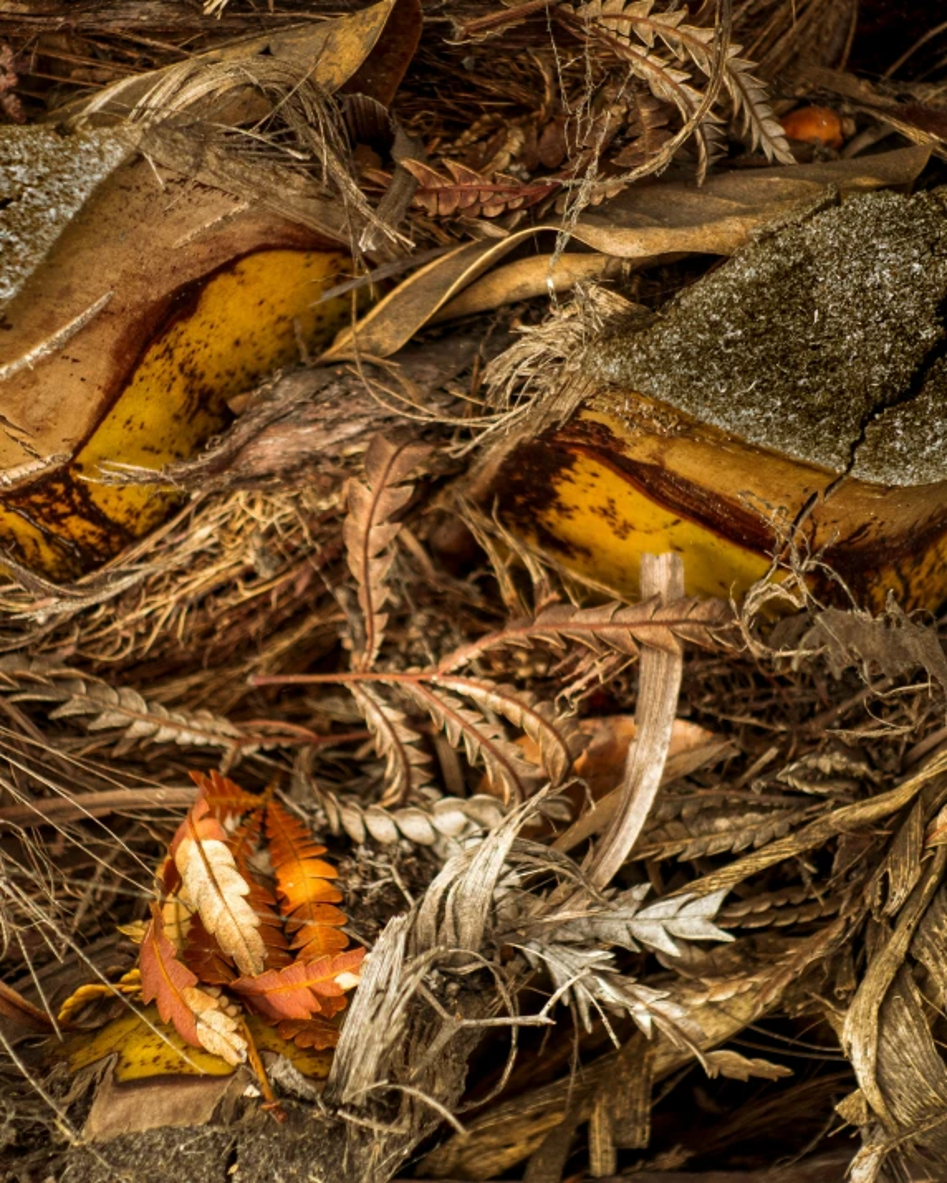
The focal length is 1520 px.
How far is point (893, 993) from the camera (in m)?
0.383
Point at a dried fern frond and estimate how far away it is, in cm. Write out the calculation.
Location: (605, 627)
Endpoints: (442, 660), (730, 617)
Size in the image = √((730 - 442)² + (660 - 617)²) = 291 px
Real size ≈ 7.4 cm
Distance = focal length · real size / size in the image = 1520 · 7.4 / 291 = 38.7 cm
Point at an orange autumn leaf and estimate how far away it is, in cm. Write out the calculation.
Location: (217, 887)
Endpoints: (187, 813), (252, 973)
Size in the image = √((252 - 187)² + (973 - 813)²) = 173 px
Real size ≈ 4.3 cm
Distance = focal length · real size / size in the image = 1520 · 4.3 / 173 = 37.8 cm
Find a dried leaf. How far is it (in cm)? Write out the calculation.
Location: (631, 237)
Endpoints: (323, 356), (924, 153)
Size in the image = √((924 - 323)² + (356 - 153)²) = 634 px
Real size ≈ 16.1 cm
Distance = focal length · real size / size in the image = 1520 · 16.1 / 634 = 38.6 cm
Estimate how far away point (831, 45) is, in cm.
42.8
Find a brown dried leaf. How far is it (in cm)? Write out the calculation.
Location: (378, 531)
Endpoints: (360, 667), (389, 440)
Size in the image = √((389 - 360)² + (667 - 440)²) = 229 px
Real size ≈ 6.0 cm
Distance = focal length · real size / size in the image = 1520 · 6.0 / 229 = 39.8 cm
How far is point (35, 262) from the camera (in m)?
0.370
